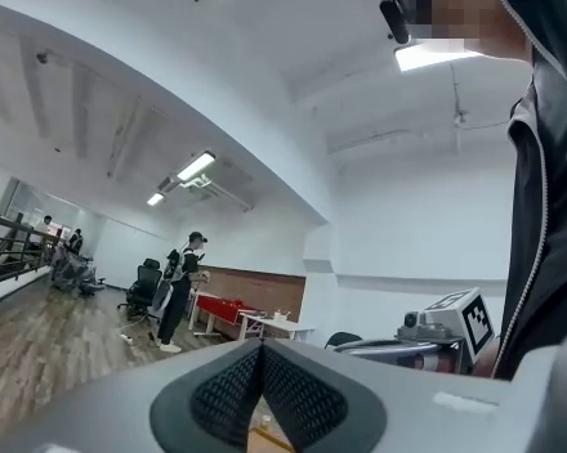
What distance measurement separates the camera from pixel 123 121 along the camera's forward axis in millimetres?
2688

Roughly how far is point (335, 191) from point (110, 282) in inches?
240.43

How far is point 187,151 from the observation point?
3.48m

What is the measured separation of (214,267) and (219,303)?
5.035 feet

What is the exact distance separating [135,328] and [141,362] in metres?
1.13

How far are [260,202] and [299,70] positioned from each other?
2574mm

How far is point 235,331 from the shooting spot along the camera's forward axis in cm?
324.5

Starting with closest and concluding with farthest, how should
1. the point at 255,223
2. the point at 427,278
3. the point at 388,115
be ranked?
the point at 427,278 → the point at 388,115 → the point at 255,223

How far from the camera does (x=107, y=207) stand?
14.072 ft

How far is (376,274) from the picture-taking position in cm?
214.7

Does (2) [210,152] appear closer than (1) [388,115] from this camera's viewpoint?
No

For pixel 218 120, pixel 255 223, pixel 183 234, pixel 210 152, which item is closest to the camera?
pixel 218 120

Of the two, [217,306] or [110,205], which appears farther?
[110,205]

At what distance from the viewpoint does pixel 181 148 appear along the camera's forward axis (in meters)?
3.42

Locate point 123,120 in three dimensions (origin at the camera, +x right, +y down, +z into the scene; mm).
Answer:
(-2869, -2067, 2666)

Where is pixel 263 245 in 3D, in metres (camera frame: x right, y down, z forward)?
(-0.367, 0.344, 3.558)

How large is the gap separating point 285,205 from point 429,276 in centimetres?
254.2

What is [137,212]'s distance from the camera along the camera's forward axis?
4825 millimetres

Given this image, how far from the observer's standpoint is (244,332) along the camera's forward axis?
97.07 inches

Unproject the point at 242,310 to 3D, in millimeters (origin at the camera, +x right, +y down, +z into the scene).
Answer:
(-577, 1231, 2607)

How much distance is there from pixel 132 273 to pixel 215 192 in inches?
144.96

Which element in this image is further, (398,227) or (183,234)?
(183,234)

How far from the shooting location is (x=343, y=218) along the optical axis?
105.61 inches
